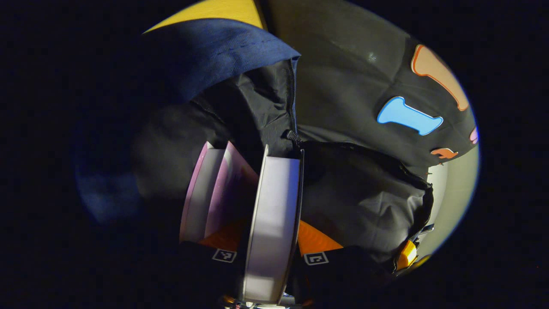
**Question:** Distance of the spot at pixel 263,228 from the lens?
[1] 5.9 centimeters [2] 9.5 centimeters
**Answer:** 2

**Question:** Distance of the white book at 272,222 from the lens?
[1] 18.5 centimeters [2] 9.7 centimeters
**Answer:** 2

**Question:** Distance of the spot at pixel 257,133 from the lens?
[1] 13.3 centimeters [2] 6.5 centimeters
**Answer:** 1

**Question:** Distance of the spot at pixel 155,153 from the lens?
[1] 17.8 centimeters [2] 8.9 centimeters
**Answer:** 2

